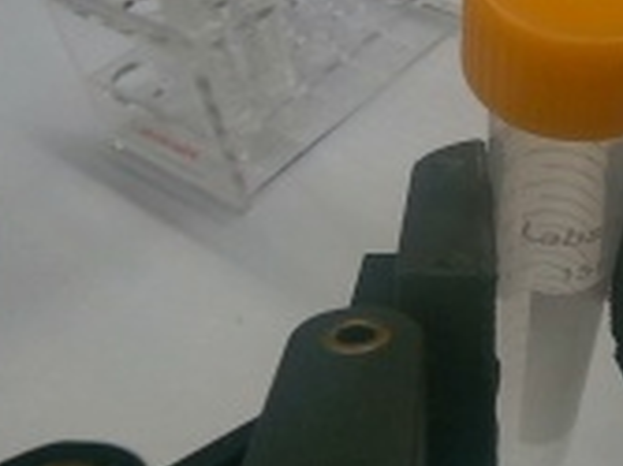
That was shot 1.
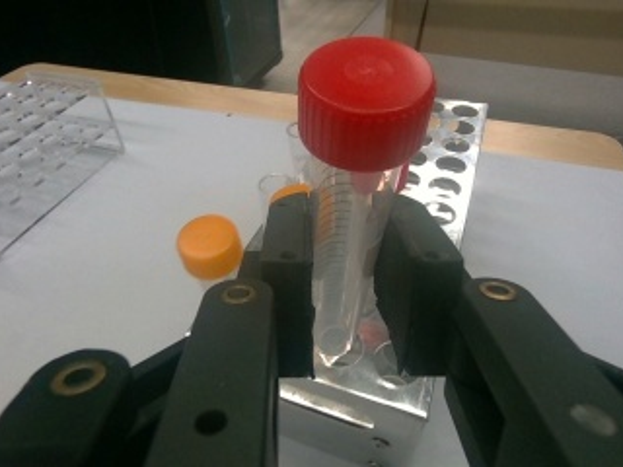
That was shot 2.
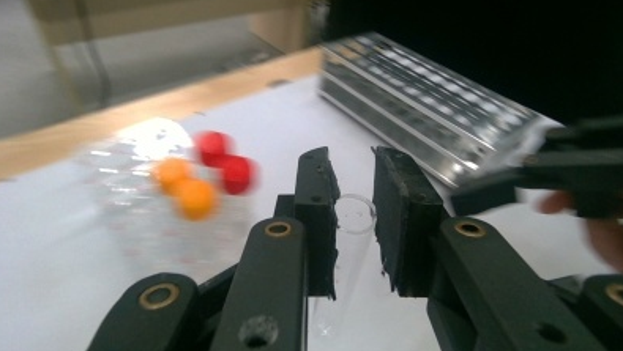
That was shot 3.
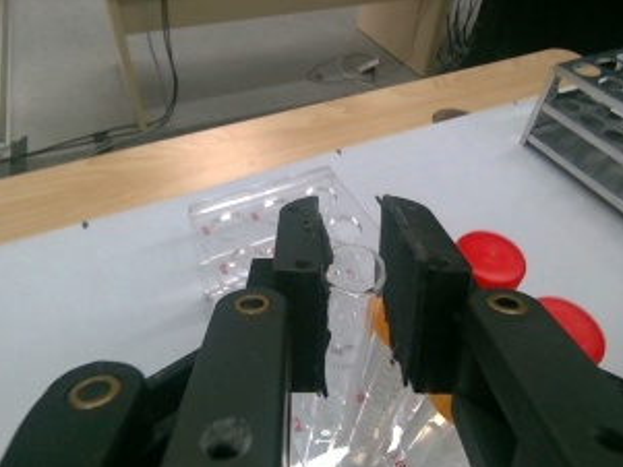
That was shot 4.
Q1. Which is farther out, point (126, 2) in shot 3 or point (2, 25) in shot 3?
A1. point (2, 25) in shot 3

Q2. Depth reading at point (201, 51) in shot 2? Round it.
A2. 59 inches

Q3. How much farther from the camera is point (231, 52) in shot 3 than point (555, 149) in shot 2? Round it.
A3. 64 inches

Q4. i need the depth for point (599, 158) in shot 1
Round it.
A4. 3 inches

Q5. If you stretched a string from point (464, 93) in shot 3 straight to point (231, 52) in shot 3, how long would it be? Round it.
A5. 75 inches

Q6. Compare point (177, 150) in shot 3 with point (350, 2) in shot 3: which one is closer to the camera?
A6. point (177, 150) in shot 3

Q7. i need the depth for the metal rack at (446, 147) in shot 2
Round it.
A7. 11 inches

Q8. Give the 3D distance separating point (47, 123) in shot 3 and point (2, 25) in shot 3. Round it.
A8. 48 inches

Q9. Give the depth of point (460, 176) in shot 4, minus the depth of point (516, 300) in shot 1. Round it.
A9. 10 inches

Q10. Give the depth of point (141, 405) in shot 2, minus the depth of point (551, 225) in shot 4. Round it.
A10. -10 inches

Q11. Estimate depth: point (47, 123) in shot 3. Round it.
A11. 57 inches

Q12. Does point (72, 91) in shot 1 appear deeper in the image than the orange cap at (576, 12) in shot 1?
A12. yes

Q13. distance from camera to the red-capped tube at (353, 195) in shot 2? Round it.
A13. 3 inches

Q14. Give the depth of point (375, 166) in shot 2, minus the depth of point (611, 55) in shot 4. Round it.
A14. -11 inches

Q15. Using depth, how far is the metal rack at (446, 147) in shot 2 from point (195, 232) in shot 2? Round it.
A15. 7 inches

